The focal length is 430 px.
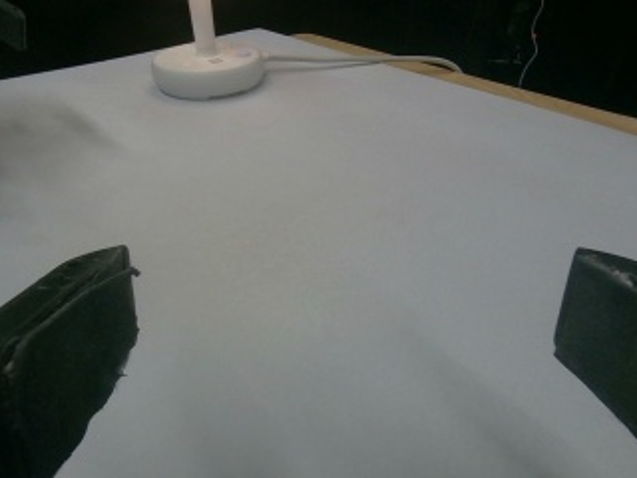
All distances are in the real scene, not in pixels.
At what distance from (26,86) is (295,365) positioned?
18.78 inches

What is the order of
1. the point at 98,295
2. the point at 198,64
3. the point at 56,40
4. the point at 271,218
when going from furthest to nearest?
the point at 56,40, the point at 198,64, the point at 271,218, the point at 98,295

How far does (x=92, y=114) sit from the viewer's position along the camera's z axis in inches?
15.82

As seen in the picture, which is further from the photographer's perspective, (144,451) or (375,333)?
(375,333)

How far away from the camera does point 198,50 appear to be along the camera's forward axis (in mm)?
442

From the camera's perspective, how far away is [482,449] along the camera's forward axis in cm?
16.0

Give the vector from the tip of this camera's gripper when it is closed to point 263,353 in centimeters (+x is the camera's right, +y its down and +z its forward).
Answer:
(-2.8, 4.5, 7.9)

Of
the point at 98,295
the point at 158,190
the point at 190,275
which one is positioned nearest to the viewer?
the point at 98,295

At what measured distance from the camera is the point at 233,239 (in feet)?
0.838

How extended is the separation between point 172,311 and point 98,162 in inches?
7.14

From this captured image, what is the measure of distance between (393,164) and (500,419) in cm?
20.2

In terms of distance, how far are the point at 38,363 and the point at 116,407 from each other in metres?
0.127

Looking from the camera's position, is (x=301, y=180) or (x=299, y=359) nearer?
(x=299, y=359)

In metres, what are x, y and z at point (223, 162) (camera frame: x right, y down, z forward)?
(-0.073, -0.059, 0.329)

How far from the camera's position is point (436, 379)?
18.3cm

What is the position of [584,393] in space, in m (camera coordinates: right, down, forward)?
(0.107, 0.062, 0.179)

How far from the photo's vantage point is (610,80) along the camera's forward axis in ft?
3.655

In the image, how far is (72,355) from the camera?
0.068m

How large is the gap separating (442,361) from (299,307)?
0.070m

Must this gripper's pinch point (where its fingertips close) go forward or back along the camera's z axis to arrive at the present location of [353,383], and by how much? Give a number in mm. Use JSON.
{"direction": "forward", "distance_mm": 68}

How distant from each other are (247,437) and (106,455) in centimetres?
5.2

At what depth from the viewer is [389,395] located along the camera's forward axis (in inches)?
6.97

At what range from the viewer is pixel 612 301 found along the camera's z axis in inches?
3.05

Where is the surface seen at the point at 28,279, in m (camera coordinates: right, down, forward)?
(-0.156, 0.022, 0.225)

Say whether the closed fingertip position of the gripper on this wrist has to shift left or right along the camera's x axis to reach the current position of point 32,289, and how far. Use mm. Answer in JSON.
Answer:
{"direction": "left", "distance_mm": 52}

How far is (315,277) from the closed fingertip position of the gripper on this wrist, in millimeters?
119

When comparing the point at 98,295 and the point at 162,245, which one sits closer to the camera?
the point at 98,295
